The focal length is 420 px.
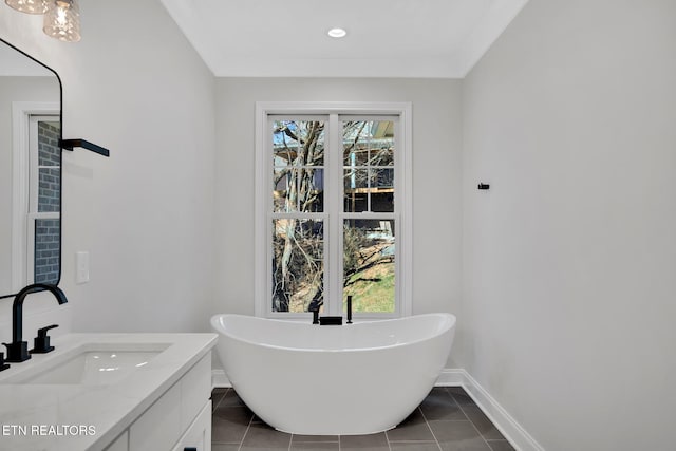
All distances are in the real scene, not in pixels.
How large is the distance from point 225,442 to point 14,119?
1995mm

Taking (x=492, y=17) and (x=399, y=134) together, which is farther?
(x=399, y=134)

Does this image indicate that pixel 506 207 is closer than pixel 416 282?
Yes

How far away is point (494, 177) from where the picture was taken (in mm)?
2740

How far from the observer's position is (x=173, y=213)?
8.34 feet

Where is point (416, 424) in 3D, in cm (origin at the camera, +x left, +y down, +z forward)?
(-50, 126, 267)

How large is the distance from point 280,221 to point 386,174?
38.4 inches

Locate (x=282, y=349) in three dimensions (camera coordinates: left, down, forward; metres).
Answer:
(0.32, 0.71, 2.41)

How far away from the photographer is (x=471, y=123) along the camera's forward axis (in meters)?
3.21

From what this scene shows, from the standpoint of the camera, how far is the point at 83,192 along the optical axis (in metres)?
1.67

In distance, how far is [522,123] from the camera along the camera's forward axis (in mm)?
2359

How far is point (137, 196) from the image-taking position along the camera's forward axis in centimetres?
209

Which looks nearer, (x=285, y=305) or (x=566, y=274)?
(x=566, y=274)

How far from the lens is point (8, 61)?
125 centimetres

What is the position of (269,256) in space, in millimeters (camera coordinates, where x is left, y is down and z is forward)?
(562, 253, 3471)

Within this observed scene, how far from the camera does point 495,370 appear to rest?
2.71 m

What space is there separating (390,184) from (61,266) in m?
2.54

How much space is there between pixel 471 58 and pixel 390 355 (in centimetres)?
223

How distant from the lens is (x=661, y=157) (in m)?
1.37

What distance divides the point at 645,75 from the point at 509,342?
161 cm

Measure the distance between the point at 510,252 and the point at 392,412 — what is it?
3.90 feet

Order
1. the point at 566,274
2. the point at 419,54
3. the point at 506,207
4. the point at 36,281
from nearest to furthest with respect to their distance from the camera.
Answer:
1. the point at 36,281
2. the point at 566,274
3. the point at 506,207
4. the point at 419,54

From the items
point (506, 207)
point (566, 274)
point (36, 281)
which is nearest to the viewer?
point (36, 281)
